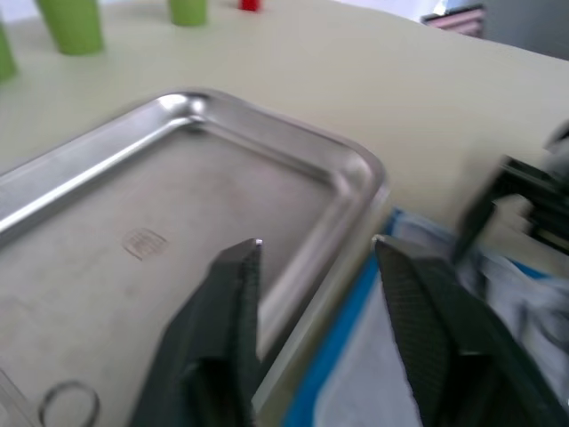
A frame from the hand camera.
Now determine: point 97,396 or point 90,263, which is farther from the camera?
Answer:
point 90,263
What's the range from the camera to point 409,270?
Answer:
about 7.7 centimeters
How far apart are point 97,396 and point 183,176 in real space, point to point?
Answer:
about 16.2 centimeters
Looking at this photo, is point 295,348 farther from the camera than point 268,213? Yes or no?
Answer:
no
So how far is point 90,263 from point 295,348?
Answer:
about 13.5 centimeters
